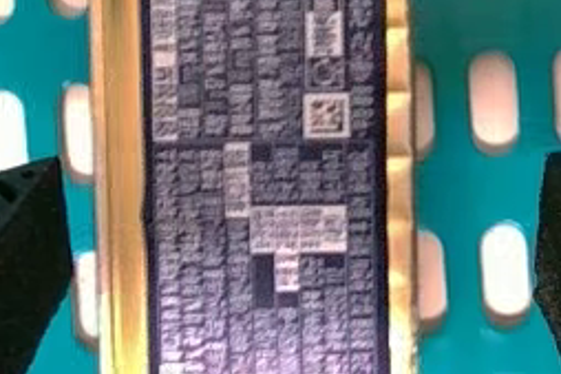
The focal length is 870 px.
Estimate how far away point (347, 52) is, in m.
0.14
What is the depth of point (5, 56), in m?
0.20
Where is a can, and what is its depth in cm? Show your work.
Position in the image: (272, 189)
Opposite edges: (95, 189), (410, 183)
Apparent span = √((410 - 95)² + (189 - 183)²) = 315 px
Actual span ≈ 5.0 cm
Distance from the camera = focal length × actual span / apparent span = 870 × 5.0 / 315 = 13.8 cm
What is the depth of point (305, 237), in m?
0.14
